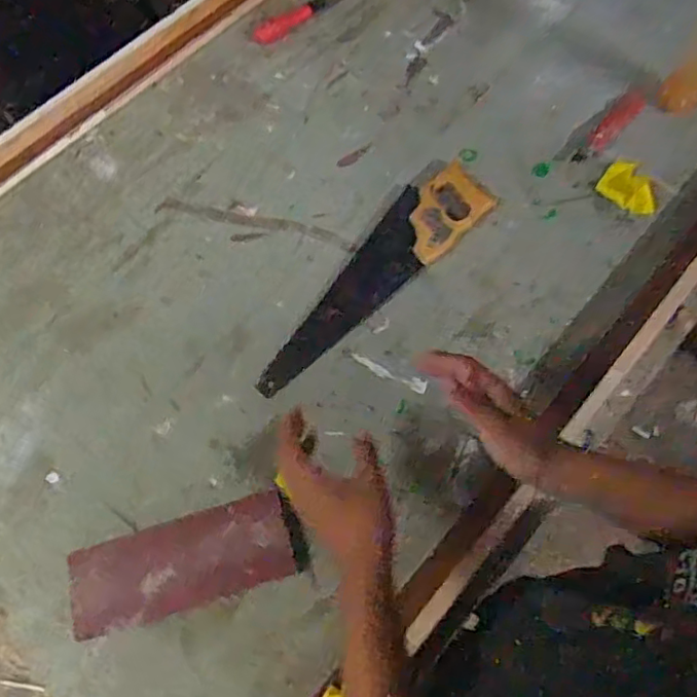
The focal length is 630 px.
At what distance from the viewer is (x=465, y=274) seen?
83.7 centimetres

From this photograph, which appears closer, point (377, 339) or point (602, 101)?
point (377, 339)

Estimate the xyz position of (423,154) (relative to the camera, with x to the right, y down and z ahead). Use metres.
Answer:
(0.114, -0.296, 0.965)

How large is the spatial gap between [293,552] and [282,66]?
77.8 cm

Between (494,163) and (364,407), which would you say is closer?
(364,407)

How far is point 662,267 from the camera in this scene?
817 mm

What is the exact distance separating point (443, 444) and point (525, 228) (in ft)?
1.077

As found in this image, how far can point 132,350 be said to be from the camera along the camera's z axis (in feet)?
2.686

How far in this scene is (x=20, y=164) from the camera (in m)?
0.965

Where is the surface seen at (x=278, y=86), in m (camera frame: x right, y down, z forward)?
(-0.114, -0.422, 1.019)

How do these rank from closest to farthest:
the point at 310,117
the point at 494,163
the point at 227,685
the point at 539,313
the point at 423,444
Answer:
the point at 227,685
the point at 423,444
the point at 539,313
the point at 494,163
the point at 310,117

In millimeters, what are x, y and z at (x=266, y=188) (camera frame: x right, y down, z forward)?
(-119, -234, 923)

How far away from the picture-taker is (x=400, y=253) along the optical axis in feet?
2.766

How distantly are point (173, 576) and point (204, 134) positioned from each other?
0.649 metres

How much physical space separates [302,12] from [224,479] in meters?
0.776

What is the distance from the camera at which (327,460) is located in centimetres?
74.2

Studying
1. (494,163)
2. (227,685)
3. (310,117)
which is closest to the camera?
(227,685)

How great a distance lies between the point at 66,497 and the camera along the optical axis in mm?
727

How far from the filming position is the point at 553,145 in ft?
3.013

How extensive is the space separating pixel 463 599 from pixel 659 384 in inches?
13.75

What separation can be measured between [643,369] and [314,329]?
40.5 centimetres

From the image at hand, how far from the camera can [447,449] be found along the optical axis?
732mm
